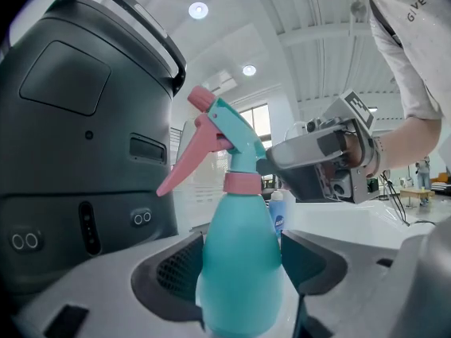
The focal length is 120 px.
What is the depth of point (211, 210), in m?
0.621
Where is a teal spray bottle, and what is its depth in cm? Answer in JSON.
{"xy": [242, 267], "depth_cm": 6.4}
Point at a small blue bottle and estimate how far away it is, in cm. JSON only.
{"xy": [277, 211], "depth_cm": 26.1}
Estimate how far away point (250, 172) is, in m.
0.087
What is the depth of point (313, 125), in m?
0.166
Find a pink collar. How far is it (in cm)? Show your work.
Pixel: (242, 183)
Edge pixels: (224, 182), (261, 184)
Span in pixels = √((261 − 224)² + (184 − 182)²) = 37 px
True span ≈ 2.7 cm
Distance from the camera = focal length × true span ÷ span in pixels = 120 × 2.7 ÷ 37 = 8.8 cm
